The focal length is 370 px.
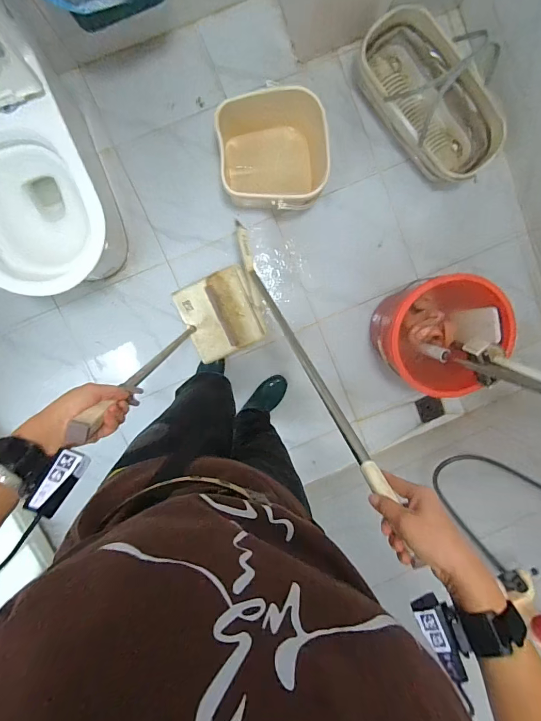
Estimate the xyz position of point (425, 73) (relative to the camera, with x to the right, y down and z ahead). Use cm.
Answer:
(48.7, -90.2, 111.2)

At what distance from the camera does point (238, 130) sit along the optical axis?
1.107 metres

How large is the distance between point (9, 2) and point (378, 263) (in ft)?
3.823

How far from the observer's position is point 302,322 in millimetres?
1330

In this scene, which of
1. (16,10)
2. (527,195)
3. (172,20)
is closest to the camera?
(16,10)

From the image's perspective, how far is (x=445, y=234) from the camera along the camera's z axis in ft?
4.320

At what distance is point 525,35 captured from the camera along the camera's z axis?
1.016m

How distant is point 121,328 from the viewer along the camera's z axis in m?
1.285

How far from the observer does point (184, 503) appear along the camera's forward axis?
302 millimetres

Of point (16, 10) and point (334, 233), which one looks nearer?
point (16, 10)

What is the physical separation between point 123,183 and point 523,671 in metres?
1.393

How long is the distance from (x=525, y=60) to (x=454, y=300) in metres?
0.760

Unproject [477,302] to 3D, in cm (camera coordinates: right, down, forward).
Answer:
(59.8, -16.9, 105.4)

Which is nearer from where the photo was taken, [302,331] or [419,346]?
[419,346]

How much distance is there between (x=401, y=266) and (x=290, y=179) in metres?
0.496

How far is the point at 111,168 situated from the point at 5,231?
40.9 cm

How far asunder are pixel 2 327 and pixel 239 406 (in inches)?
31.78

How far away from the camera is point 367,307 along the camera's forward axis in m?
1.327

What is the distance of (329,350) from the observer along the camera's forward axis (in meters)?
1.350

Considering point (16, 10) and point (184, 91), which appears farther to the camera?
point (184, 91)

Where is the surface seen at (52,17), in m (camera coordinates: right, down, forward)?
(-0.585, -0.927, 0.952)

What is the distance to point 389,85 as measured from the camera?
1.198 m

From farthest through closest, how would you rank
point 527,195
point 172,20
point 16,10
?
1. point 527,195
2. point 172,20
3. point 16,10
